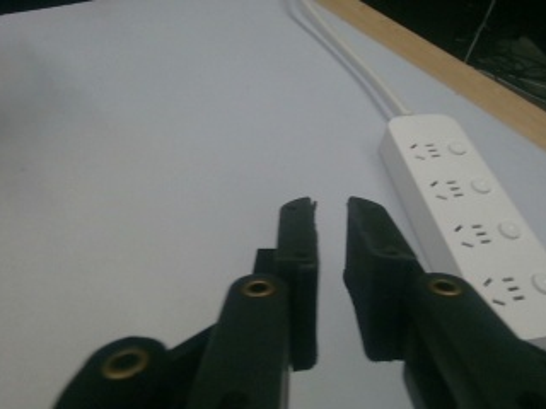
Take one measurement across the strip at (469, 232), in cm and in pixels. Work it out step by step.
Physical size ≈ 19.4 cm
Edge pixels: (391, 119), (542, 338)
Size in pixels = √((542 - 391)² + (338 - 119)²) = 266 px
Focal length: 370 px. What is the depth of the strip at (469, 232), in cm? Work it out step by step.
Depth = focal length × physical size / size in pixels = 370 × 19.4 / 266 = 27.0 cm
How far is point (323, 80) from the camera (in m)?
0.41
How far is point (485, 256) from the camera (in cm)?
24.1
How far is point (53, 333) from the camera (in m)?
0.22
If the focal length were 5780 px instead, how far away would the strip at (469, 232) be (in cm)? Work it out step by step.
Depth = focal length × physical size / size in pixels = 5780 × 19.4 / 266 = 421.5 cm
